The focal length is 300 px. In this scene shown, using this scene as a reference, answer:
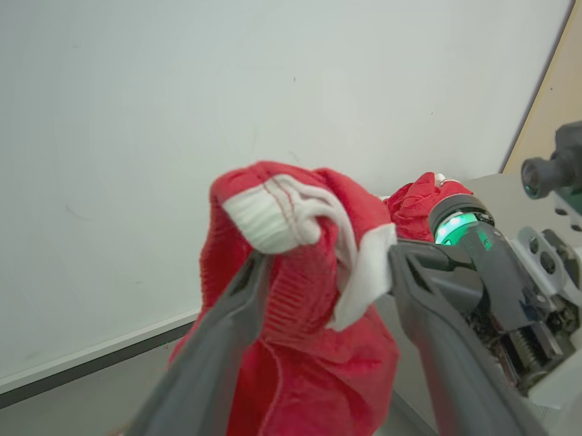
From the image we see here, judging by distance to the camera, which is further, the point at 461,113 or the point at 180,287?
the point at 461,113

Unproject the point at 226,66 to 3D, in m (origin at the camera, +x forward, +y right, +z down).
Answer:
(0.545, -0.112, -0.268)

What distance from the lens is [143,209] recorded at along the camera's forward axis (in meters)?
0.57

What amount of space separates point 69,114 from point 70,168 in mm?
80

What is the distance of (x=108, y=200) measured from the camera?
0.53 m

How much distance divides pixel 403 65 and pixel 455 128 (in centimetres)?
42.7

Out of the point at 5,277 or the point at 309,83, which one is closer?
the point at 5,277

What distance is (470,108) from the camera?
105.7 centimetres

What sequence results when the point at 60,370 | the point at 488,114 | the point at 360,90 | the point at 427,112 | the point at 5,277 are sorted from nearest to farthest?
the point at 5,277 < the point at 60,370 < the point at 360,90 < the point at 427,112 < the point at 488,114

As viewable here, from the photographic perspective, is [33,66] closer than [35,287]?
Yes

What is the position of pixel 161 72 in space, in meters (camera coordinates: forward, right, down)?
(0.495, -0.202, -0.230)

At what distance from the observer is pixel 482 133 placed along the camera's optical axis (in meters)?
1.20

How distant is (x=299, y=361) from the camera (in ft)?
0.40

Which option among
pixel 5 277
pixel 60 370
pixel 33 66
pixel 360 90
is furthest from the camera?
pixel 360 90

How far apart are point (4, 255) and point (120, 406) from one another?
36.4 cm

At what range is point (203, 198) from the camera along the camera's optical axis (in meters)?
0.62

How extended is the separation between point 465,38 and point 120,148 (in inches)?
38.73

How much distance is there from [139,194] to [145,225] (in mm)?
63

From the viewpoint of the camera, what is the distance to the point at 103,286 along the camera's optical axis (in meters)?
0.58

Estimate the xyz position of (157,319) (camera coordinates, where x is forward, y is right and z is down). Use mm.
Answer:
(680, -295, 227)

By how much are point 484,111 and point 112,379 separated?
1482 mm

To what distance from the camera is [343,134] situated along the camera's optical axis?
766 mm

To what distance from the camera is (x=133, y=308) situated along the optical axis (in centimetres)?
63.6
